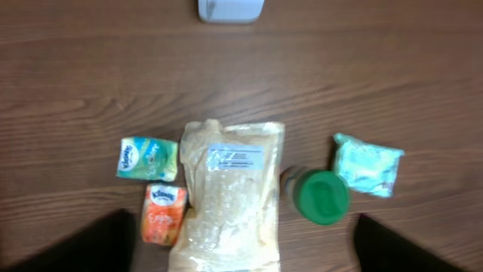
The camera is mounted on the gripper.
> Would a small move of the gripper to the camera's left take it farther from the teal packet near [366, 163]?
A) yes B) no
A)
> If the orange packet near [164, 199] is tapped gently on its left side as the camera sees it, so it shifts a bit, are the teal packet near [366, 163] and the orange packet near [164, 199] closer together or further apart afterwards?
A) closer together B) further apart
A)
